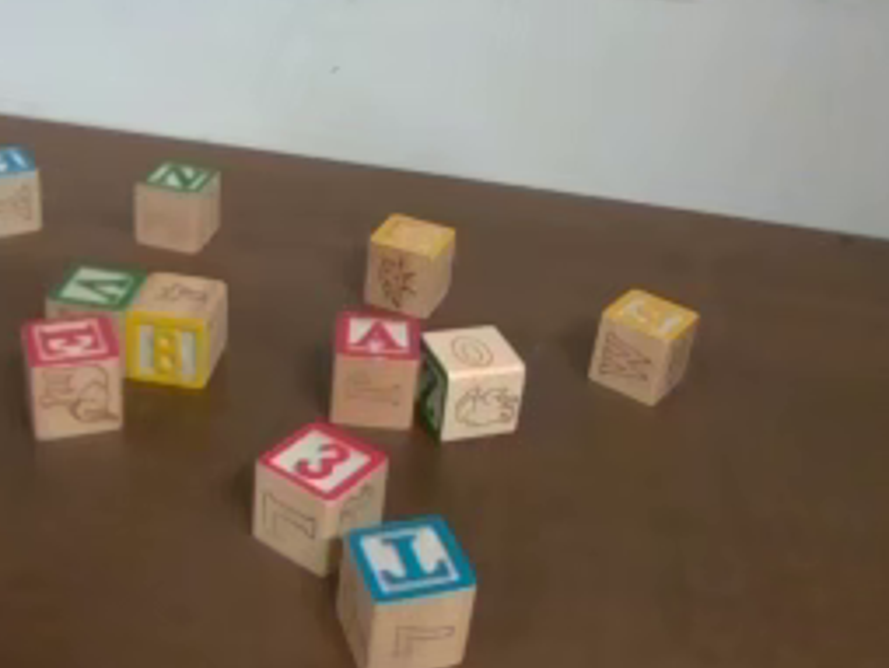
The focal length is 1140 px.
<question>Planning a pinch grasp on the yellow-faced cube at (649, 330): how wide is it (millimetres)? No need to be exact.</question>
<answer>38 mm</answer>
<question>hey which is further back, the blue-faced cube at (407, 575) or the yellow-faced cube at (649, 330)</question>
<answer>The yellow-faced cube</answer>
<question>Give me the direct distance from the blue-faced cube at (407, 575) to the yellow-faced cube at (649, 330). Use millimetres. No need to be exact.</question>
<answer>176 mm</answer>
